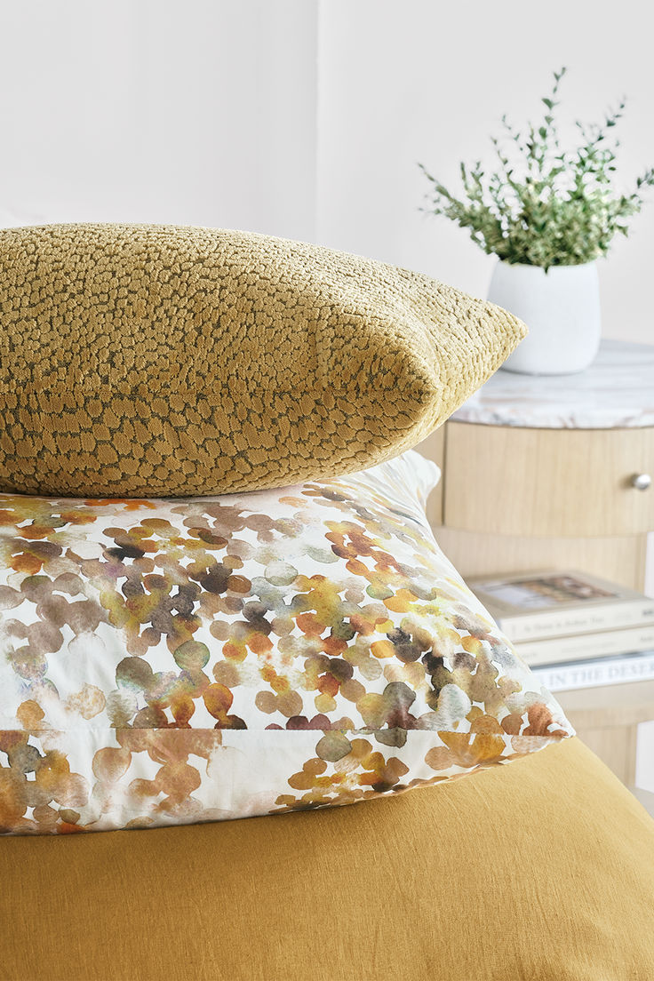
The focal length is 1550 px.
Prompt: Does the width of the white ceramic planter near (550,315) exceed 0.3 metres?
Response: no

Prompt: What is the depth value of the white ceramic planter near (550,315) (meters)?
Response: It's about 1.79 metres away.

